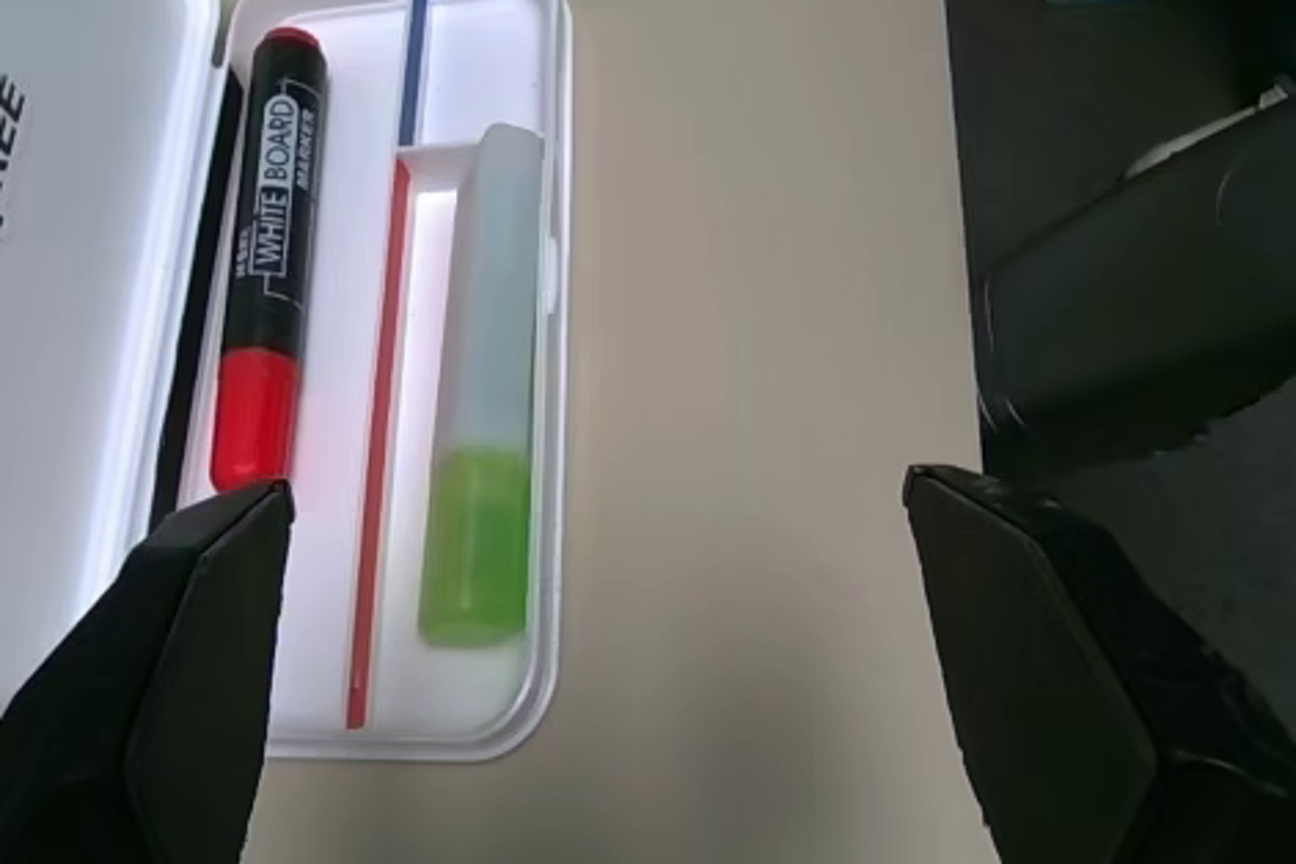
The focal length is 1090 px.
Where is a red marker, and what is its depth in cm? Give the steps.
Position in the image: (282, 152)
Endpoints: (233, 256), (309, 263)
Size in pixels = sqrt((309 - 233)^2 + (263 - 256)^2) = 76 px
Actual size ≈ 1.7 cm
Depth = focal length * actual size / size in pixels = 1090 * 1.7 / 76 = 24.4 cm
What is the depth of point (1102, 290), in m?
0.39
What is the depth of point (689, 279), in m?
0.24
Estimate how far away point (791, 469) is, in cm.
21.9
